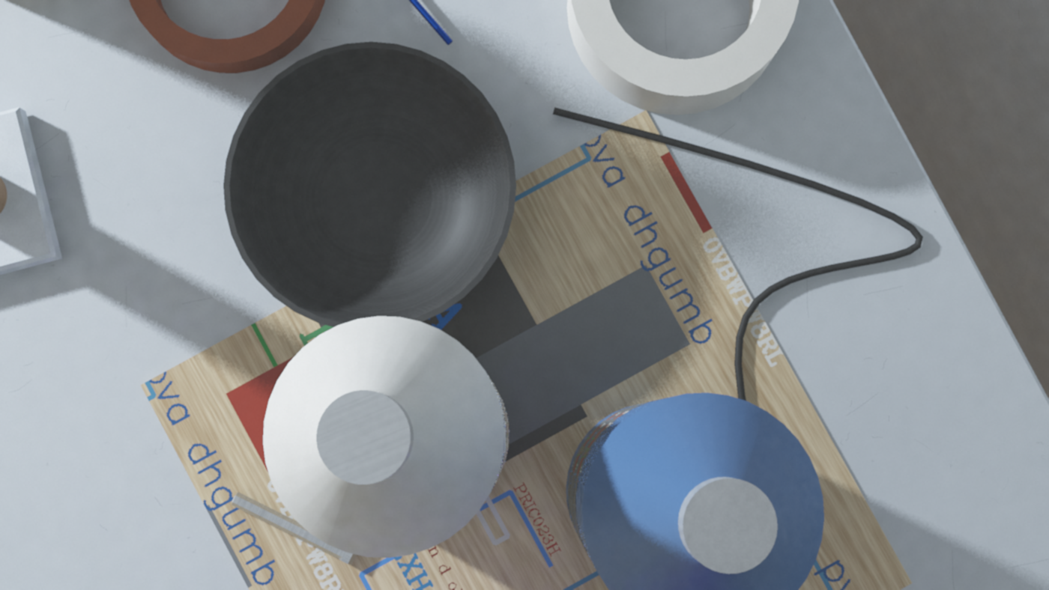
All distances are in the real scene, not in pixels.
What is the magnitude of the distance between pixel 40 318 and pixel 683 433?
1.316 feet

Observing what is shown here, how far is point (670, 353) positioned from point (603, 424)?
99mm

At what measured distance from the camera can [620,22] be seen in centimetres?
85.9

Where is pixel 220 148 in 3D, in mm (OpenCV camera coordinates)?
(-155, -75, 853)

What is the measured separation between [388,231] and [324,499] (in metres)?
0.287

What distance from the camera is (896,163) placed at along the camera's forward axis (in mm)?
853

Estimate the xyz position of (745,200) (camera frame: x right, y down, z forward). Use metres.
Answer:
(0.113, -0.048, 0.852)

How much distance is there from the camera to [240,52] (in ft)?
2.733

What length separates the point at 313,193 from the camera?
2.775ft

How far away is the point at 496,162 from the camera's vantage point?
82.3 cm

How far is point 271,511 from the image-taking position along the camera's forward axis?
0.833 m

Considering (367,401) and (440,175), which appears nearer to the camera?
(367,401)

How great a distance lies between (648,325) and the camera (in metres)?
0.845

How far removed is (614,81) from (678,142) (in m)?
0.049

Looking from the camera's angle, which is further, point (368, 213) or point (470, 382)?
point (368, 213)

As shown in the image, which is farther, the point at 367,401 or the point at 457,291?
the point at 457,291

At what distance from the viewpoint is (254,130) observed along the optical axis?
2.686 ft

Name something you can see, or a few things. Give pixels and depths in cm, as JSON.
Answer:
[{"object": "hex key", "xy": [287, 525], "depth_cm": 83.0}]
